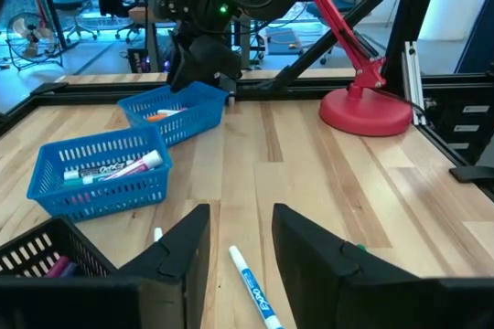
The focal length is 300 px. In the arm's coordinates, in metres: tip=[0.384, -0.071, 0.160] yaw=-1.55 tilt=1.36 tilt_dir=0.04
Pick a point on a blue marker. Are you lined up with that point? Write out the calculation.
Blue marker: pixel (265, 311)
Going straight down, the gripper lands: below the picture
Gap right in the picture ~ 0.017 m
Gap up in the picture ~ 0.059 m
Picture right, in the arm's axes = (cos(yaw), sin(yaw)) = (cos(-1.55), sin(-1.55)) = (0.021, -1.000)
Picture up, in the arm's axes = (-sin(yaw), cos(yaw)) = (1.000, 0.021)
Move = gap right * picture right + gap up * picture up = 0.017 * (0.021, -1.000) + 0.059 * (1.000, 0.021) = (0.059, -0.016) m
New position = tip + move = (0.384, -0.071) + (0.059, -0.016) = (0.443, -0.087) m
Distance to move = sqrt(0.059**2 + (-0.016)**2) = 0.061 m
Lined up (within 0.02 m)? 0.061 >= 0.02, so no
